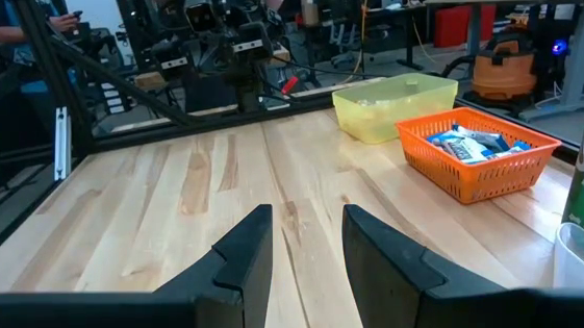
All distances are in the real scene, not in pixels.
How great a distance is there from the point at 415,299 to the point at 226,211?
38.3cm

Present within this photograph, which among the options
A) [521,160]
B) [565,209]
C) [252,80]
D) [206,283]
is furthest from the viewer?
[252,80]

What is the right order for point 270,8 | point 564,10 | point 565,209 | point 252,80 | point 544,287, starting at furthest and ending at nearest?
1. point 564,10
2. point 252,80
3. point 270,8
4. point 565,209
5. point 544,287

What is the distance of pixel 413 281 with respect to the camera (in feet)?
0.21

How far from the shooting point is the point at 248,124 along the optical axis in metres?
0.74

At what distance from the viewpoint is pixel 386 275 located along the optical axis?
7.4 cm

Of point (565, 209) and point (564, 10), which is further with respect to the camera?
point (564, 10)

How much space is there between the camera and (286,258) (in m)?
0.34

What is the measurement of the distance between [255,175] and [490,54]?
9.921 ft

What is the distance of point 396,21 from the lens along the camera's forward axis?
184.63 inches

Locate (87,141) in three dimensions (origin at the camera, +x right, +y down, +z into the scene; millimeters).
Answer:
(-428, -48, 698)

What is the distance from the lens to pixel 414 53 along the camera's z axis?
4996 mm

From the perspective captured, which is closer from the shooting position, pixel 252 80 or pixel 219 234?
pixel 219 234

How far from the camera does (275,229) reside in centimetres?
38.1

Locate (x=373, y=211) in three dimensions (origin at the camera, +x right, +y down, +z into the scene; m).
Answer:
(0.092, 0.054, 0.387)

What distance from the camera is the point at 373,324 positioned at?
0.08 meters

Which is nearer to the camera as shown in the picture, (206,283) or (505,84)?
(206,283)

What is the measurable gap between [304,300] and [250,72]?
0.51 m

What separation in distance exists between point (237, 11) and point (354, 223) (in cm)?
54.0

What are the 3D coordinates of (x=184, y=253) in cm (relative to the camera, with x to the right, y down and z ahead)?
(-11.6, 9.7, 36.3)

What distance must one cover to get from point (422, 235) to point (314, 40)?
4587 mm

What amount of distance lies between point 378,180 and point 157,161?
39.6 cm

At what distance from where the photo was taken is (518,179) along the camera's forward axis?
368 millimetres
